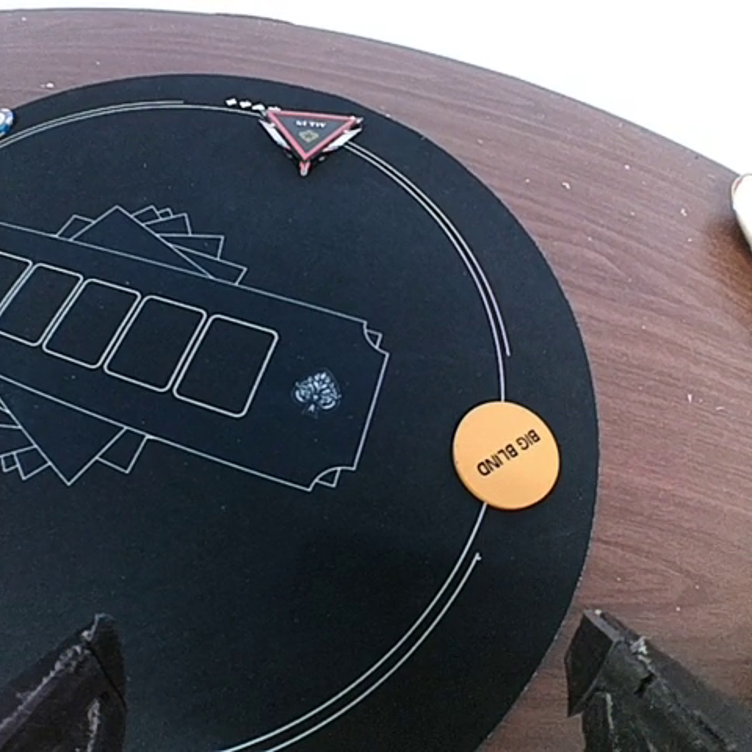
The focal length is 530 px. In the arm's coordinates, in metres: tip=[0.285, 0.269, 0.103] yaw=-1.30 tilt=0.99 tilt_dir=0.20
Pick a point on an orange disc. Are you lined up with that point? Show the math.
Orange disc: pixel (508, 462)
Spot straight below the gripper: (327, 666)
Gap right in the image ≈ 0.076 m
Gap up in the image ≈ 0.080 m
Image right, in the arm's axes = (cos(yaw), sin(yaw)) = (cos(-1.30), sin(-1.30)) = (0.267, -0.964)
Image up, in the arm's axes = (-sin(yaw), cos(yaw)) = (0.964, 0.267)
Move = gap right × image right + gap up × image up = 0.076 × (0.267, -0.964) + 0.080 × (0.964, 0.267) = (0.097, -0.052) m
Target = tip + move = (0.285, 0.269) + (0.097, -0.052) = (0.382, 0.217) m
Length of the move = √(0.097² + (-0.052)²) = 0.110 m
Lined up (within 0.02 m)? 0.110 ≥ 0.02, so no
